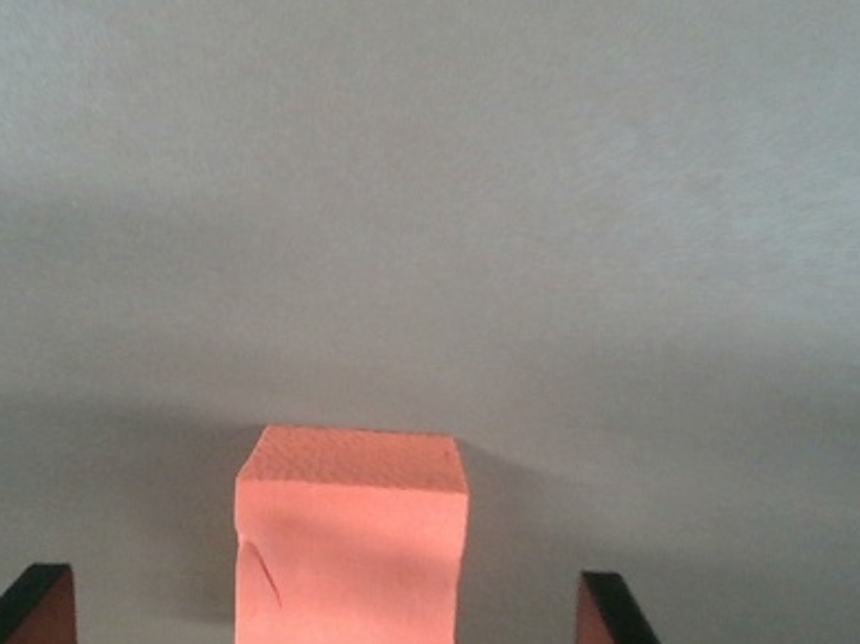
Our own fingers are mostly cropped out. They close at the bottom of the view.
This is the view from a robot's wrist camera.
> Along the approach direction, how far must the gripper still advance to reach the small bright orange foam cube?
4.8 centimetres
